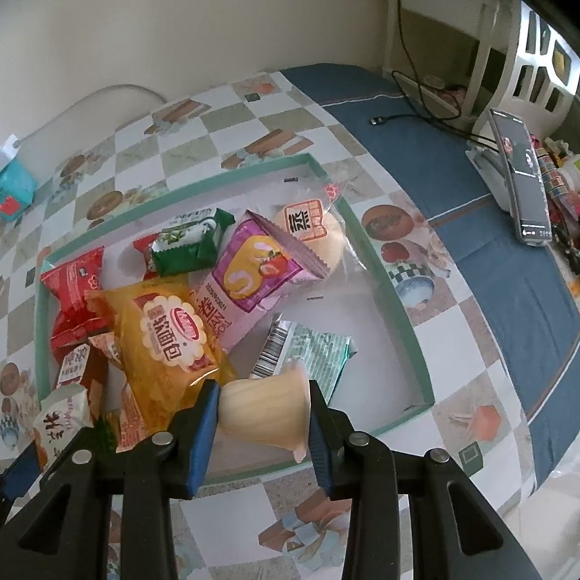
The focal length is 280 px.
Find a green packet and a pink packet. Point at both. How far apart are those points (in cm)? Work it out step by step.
Green packet: at (325, 353), depth ≈ 16.1 cm
Pink packet: at (263, 263), depth ≈ 14.7 cm
Gap in the image plane ≈ 6.3 cm
Depth gap = 16.1 - 14.7 = 1.4 cm
Total distance = sqrt(gap in the image plane^2 + depth gap^2) = sqrt(6.3^2 + 1.4^2) = 6.5 cm
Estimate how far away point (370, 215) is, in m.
0.222
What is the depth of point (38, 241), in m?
0.281
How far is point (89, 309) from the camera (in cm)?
19.4
